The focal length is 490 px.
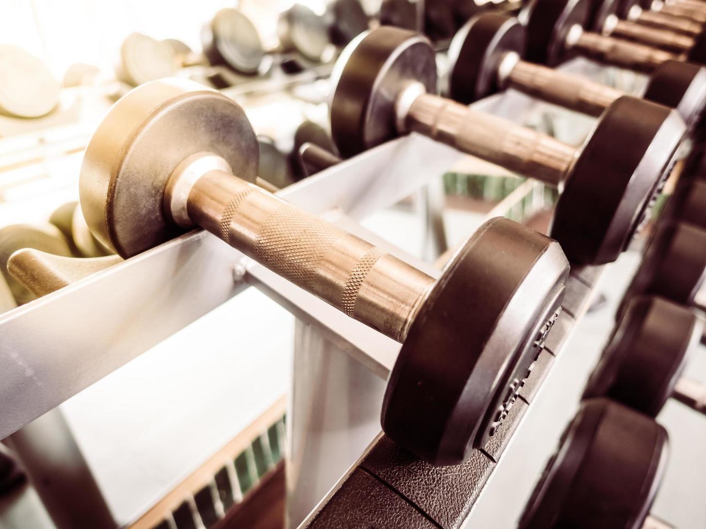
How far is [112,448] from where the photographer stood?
2.75ft

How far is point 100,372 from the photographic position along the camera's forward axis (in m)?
0.36

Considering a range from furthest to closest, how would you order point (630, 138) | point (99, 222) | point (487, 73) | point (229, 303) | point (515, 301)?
point (229, 303)
point (487, 73)
point (630, 138)
point (99, 222)
point (515, 301)

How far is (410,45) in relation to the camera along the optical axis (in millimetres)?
583

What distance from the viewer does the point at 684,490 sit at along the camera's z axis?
3.74 ft

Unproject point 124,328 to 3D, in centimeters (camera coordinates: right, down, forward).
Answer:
(-17, 5, 37)

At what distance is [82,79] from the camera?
32.6 inches

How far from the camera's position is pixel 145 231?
387 mm

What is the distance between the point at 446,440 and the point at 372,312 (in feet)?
0.29

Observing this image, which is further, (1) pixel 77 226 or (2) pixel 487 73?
(2) pixel 487 73

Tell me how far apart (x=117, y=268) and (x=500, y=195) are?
203cm

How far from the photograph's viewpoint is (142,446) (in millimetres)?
882

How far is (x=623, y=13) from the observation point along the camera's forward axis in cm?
121

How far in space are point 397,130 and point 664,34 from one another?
0.79 m

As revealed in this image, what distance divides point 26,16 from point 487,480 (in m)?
0.98

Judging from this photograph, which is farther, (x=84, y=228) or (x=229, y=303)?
(x=229, y=303)

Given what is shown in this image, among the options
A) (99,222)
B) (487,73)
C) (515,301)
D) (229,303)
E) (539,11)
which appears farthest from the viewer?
(229,303)

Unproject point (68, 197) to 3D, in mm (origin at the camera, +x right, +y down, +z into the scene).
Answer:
(-345, -81, 598)

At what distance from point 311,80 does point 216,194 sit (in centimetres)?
75

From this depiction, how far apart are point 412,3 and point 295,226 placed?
1034 millimetres

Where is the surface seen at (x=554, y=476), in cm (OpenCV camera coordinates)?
(21, 22, 51)

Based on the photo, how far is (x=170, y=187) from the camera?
0.38m
